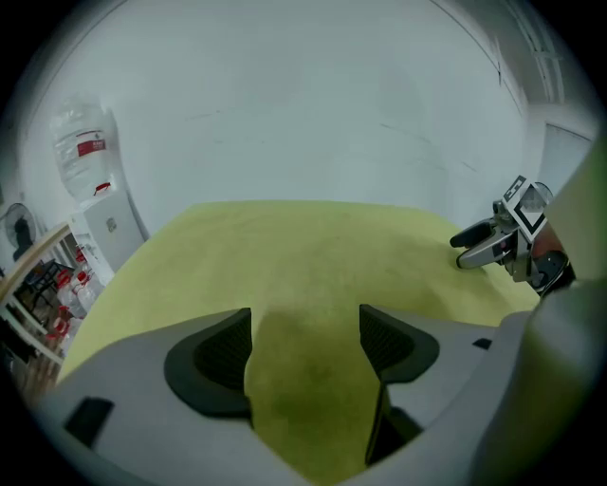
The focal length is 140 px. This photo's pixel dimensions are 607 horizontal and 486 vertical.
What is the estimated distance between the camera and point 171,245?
198mm

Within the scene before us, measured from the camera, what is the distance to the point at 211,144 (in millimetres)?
435

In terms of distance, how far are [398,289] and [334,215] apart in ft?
0.729

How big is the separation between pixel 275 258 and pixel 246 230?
101mm

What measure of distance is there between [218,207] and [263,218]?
6.23 inches

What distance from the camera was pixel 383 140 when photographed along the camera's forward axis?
494 mm

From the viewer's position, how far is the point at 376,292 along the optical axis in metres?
0.162

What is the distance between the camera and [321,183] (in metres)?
0.578

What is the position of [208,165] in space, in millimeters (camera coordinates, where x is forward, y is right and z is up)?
(475, -390, 305)

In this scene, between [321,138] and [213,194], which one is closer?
[321,138]

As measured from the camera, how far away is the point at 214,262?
18.0cm

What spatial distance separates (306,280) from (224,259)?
0.120 metres

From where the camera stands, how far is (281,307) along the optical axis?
0.139 meters

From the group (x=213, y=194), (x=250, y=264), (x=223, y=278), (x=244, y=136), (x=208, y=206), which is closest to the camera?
(x=223, y=278)

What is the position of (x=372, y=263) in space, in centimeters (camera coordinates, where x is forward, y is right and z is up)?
(20.8, 10.5, -3.5)

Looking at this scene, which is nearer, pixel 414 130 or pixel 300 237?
pixel 300 237

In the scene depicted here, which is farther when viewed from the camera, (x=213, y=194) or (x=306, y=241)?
(x=213, y=194)

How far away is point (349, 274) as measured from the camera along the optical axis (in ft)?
0.609

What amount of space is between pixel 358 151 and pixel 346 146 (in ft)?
0.191

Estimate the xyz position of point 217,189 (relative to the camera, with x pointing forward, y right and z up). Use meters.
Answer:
(0.535, -0.370, 0.220)

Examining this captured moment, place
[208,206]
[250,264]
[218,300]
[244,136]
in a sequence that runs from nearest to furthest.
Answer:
[218,300] → [250,264] → [208,206] → [244,136]

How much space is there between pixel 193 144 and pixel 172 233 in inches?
17.71

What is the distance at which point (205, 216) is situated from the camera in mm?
300
